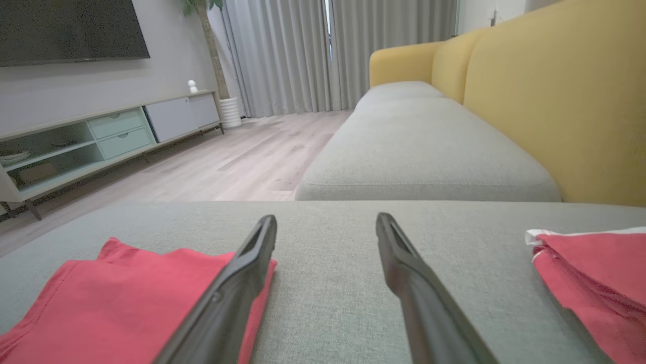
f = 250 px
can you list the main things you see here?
sofa, red cloths, gripper fingers, tv, low cabinet, potted plant, curtains
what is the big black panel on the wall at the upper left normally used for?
watching shows and films
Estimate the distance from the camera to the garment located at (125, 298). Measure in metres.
0.196
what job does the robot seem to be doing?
folding or tidying red fabric
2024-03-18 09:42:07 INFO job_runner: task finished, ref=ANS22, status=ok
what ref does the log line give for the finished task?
ANS22
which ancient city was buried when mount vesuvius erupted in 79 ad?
pompeii was buried under ash by the eruption, along with nearby herculaneum.
